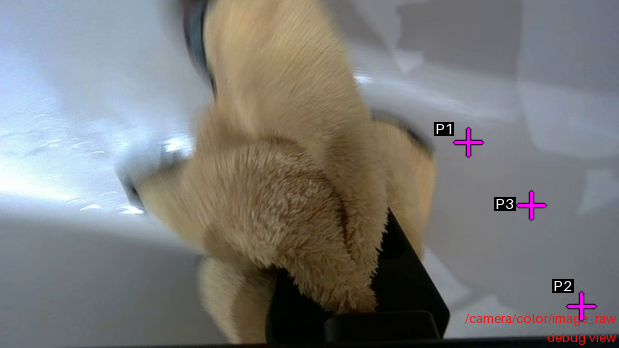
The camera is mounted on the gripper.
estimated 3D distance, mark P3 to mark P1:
2.0 inches
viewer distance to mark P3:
6.9 inches
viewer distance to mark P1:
6.8 inches
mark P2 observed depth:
7.0 inches
